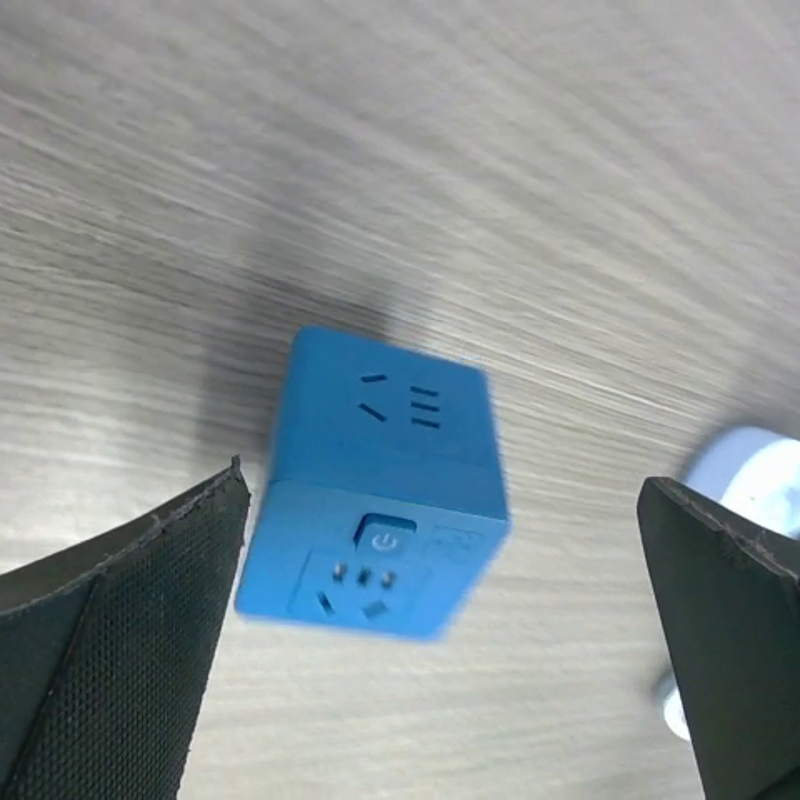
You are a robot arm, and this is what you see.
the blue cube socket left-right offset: left by 1.3 cm
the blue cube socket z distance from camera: 14.0 cm
